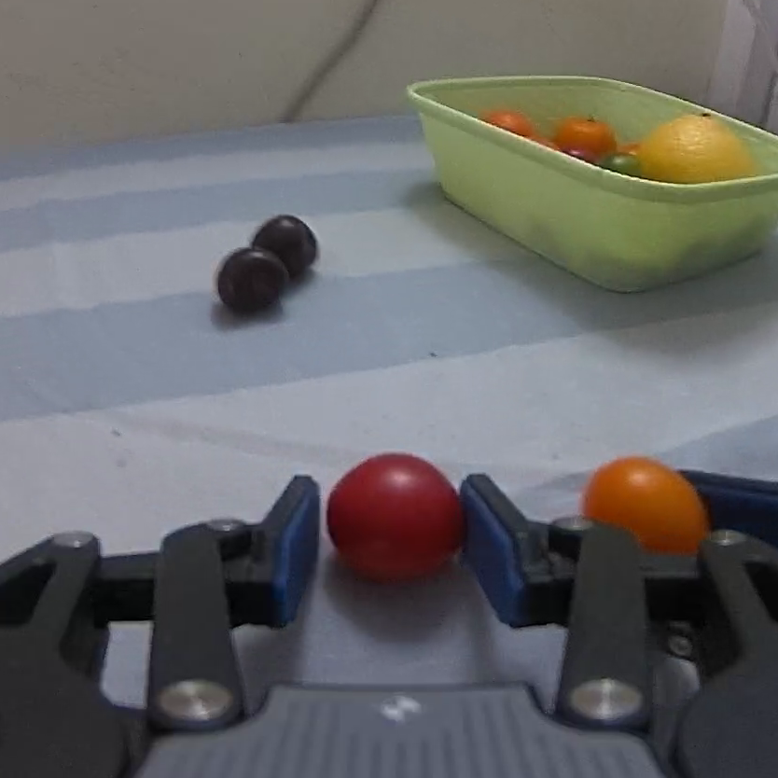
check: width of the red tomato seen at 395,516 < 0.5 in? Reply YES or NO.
NO

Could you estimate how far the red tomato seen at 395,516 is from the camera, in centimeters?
13.9 cm

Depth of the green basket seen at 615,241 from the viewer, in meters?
0.260 m

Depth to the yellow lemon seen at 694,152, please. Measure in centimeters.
28.6 cm

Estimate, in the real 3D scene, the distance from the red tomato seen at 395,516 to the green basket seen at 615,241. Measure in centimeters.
16.4 cm

